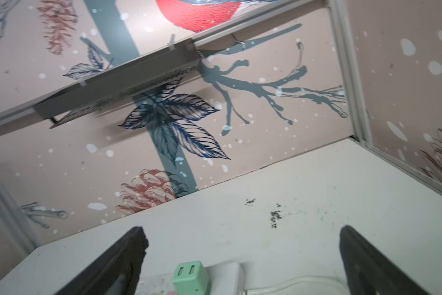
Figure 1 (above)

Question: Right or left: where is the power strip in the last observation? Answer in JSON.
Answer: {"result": "left"}

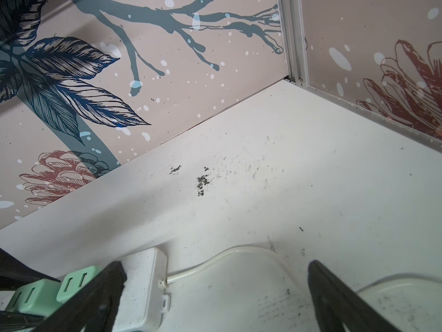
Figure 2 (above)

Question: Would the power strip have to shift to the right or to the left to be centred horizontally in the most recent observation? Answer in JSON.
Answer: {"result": "right"}

